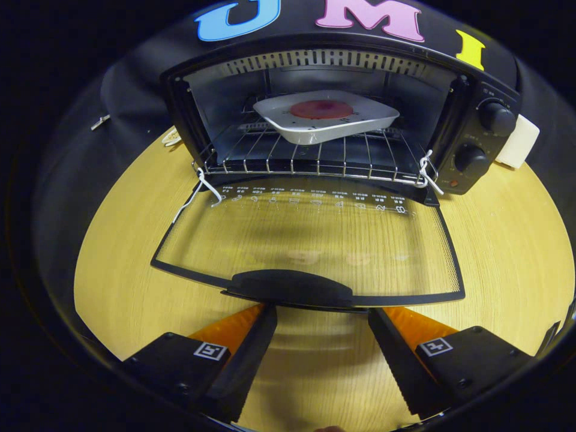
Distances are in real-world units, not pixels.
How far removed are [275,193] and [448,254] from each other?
20.6 centimetres

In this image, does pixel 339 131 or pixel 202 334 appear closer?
pixel 202 334

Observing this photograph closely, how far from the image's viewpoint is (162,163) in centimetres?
33.3

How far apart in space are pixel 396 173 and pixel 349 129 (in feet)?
0.214

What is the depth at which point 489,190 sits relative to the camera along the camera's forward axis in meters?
0.184

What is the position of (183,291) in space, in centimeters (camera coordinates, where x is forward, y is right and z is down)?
(17.1, -11.4, 8.7)

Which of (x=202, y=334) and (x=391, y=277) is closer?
(x=202, y=334)

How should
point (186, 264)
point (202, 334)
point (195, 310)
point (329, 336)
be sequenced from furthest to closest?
1. point (186, 264)
2. point (195, 310)
3. point (329, 336)
4. point (202, 334)

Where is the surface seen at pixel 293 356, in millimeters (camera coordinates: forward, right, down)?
(122, -2, 132)

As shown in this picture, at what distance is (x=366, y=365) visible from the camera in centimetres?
10.5

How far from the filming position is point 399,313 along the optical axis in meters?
0.102

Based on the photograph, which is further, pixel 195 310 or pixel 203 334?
pixel 195 310

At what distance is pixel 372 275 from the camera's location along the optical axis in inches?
6.06

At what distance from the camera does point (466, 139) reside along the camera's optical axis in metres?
0.104

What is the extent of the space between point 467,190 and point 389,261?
0.141 meters

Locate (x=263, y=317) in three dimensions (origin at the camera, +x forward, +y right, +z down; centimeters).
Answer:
(12.0, -2.0, 8.0)

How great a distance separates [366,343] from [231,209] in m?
0.207

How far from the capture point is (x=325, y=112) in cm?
18.7

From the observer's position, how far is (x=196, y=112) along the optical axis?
0.501 ft

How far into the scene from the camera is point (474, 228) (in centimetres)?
15.6

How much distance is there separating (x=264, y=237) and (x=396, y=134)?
213 mm

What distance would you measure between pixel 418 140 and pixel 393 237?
0.122m

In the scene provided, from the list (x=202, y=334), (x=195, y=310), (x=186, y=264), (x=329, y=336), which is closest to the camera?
(x=202, y=334)
